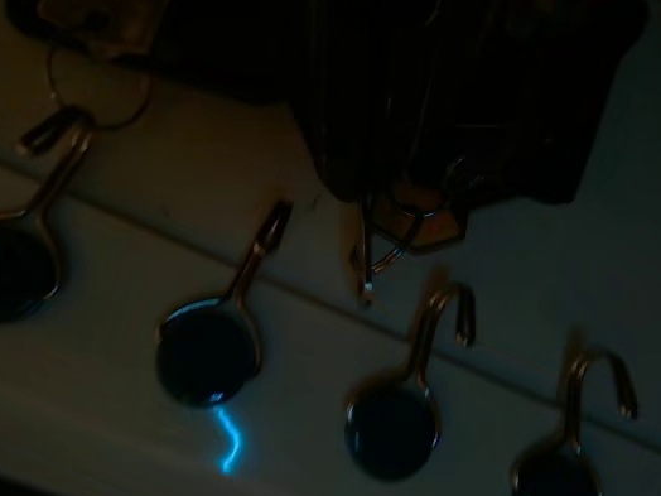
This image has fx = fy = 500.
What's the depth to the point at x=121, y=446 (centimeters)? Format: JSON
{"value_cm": 11.2}
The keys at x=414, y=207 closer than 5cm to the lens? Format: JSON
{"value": false}
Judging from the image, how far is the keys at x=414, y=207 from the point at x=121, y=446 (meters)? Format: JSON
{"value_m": 0.087}
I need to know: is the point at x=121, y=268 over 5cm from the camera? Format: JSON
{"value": true}
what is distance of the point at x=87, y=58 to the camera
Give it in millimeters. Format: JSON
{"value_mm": 111}
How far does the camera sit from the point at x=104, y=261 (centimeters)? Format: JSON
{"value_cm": 11.2}
